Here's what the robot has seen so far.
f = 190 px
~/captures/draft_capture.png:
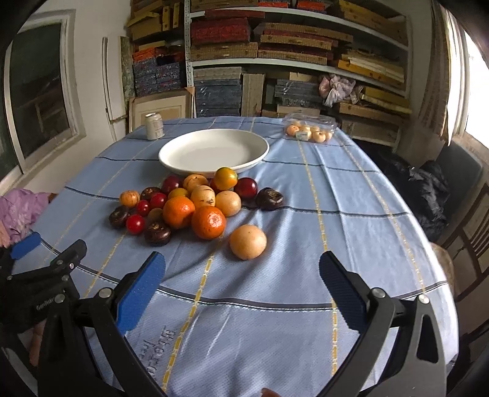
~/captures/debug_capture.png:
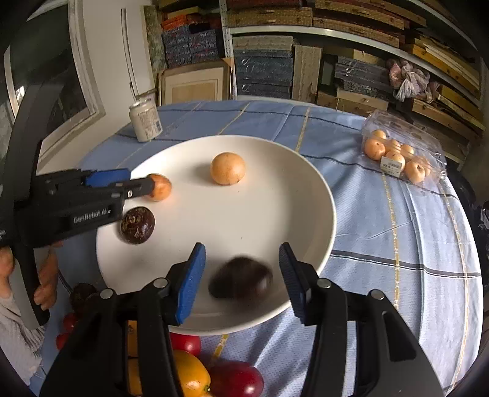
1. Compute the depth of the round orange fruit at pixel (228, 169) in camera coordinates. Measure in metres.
0.219
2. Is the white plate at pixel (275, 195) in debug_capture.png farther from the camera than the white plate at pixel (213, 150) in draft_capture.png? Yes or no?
no
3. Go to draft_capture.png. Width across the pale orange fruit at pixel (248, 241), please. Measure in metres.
0.046
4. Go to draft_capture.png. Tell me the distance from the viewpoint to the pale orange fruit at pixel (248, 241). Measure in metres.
0.220
